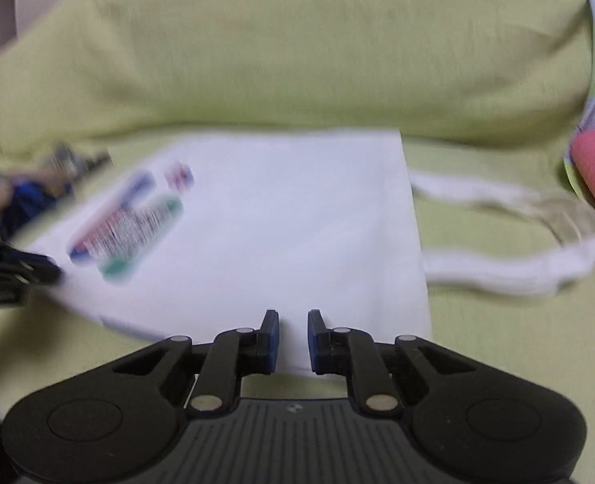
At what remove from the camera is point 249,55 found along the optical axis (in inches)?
17.46

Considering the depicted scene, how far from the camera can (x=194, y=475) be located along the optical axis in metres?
0.04

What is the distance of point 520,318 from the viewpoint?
207 mm

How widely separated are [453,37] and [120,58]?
2.106 ft

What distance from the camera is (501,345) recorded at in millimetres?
189

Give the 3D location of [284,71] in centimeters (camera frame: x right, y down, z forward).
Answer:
(-2.2, -28.5, 44.8)

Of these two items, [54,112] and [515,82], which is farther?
[54,112]

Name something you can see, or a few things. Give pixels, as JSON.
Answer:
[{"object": "bag", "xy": [284, 219]}]

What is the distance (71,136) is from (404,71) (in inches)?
31.57

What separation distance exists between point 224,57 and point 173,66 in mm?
115

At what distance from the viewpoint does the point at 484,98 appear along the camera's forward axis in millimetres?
382

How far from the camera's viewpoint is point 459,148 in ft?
1.45

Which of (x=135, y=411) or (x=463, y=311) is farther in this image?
(x=463, y=311)

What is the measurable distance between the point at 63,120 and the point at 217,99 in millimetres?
498

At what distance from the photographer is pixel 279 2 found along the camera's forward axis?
1.249ft

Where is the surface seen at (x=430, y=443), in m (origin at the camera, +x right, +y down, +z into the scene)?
(0.025, 0.038, 0.044)

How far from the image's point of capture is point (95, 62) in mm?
489

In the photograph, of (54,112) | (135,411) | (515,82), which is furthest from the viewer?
(54,112)
